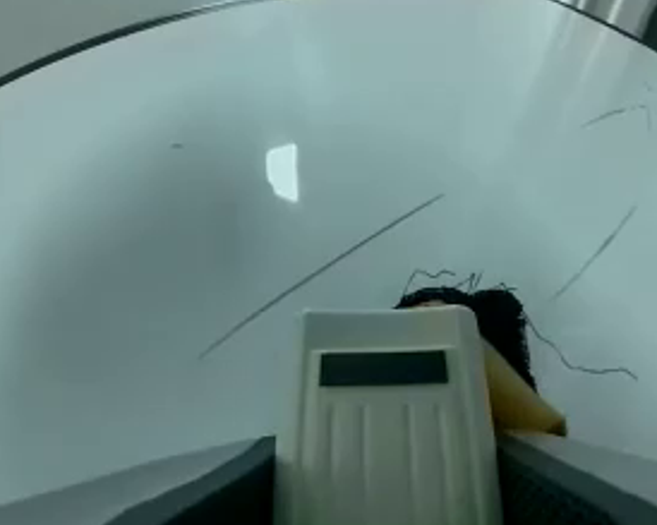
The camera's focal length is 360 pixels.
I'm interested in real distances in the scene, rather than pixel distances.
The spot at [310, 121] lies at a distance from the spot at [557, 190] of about 6 inches.
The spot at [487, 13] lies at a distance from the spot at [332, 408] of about 21 inches.
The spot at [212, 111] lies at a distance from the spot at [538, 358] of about 9 inches.
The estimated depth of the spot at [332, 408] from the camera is 4 inches.
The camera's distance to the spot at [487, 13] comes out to 16 inches.
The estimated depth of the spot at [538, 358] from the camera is 5 inches.
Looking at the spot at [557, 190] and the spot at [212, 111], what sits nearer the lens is the spot at [557, 190].
